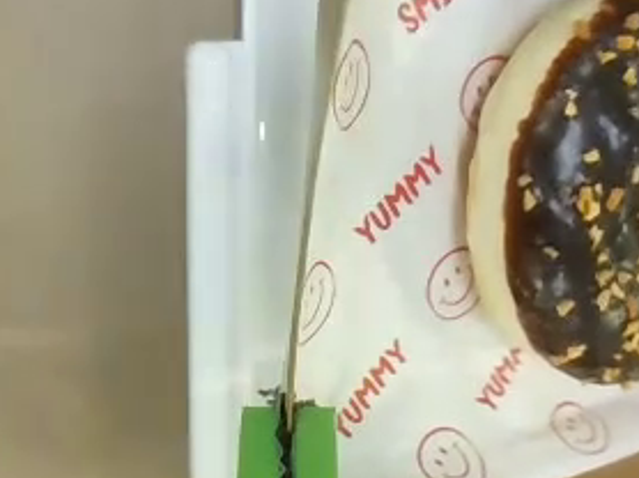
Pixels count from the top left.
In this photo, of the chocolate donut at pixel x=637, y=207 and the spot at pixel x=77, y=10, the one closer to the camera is the chocolate donut at pixel x=637, y=207.
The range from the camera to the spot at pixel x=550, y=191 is 16 centimetres.
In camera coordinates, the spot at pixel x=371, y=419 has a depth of 17 centimetres.
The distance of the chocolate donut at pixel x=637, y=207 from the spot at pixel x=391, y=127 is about 5 centimetres.
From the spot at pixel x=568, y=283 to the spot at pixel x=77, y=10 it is 16 centimetres.
